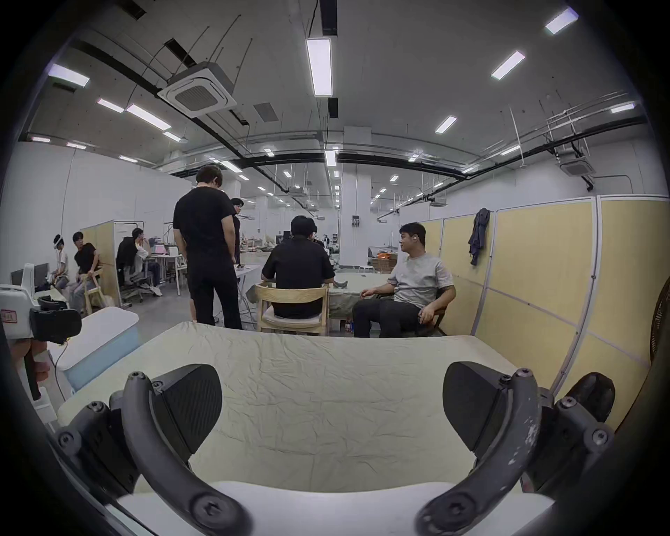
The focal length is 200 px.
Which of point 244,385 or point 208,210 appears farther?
point 208,210

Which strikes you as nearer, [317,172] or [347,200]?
[347,200]

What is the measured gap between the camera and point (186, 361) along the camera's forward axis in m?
0.69

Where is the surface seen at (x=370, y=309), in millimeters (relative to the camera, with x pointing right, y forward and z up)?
(258, 1440, -300)

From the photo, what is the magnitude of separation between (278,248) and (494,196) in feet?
22.39

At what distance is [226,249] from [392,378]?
1.37m

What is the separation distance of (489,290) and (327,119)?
6.77m

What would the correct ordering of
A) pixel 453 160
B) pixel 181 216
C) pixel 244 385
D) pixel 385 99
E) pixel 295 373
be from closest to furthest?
pixel 244 385 < pixel 295 373 < pixel 181 216 < pixel 385 99 < pixel 453 160

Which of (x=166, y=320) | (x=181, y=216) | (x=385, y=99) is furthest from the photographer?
(x=385, y=99)

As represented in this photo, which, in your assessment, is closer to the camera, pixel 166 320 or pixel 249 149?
pixel 166 320

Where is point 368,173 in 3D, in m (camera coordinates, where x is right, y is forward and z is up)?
(1.139, 6.293, 3.269)

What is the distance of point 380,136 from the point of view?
20.382 ft

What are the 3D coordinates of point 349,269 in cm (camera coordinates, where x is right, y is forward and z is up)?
(45.1, 646.1, -3.0)

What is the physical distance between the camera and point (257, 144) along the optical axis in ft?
18.43

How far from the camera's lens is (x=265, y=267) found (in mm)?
1488

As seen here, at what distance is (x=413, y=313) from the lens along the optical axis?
4.495 feet

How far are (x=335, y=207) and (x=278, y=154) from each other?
3025 mm

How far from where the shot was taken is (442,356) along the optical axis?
871 millimetres

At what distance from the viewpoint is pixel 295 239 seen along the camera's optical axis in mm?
1496

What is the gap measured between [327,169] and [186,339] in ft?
23.93

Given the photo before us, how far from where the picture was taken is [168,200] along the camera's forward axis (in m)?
4.29

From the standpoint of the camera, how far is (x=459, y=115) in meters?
4.12

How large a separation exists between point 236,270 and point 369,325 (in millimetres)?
1375
